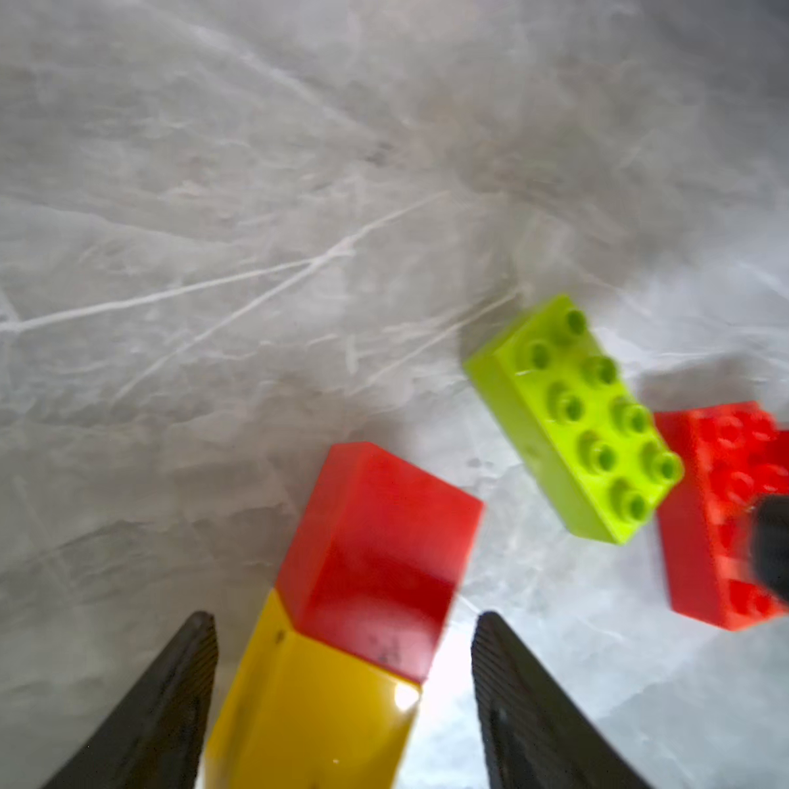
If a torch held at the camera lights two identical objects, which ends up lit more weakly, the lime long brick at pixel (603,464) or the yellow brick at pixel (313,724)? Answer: The lime long brick.
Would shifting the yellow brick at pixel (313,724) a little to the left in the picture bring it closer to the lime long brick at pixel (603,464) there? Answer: No.
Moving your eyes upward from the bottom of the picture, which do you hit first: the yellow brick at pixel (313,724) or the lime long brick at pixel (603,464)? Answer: The yellow brick.
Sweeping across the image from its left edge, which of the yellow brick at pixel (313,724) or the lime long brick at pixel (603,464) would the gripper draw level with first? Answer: The yellow brick.
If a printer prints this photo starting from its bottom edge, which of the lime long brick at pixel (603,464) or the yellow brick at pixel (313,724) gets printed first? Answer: The yellow brick.
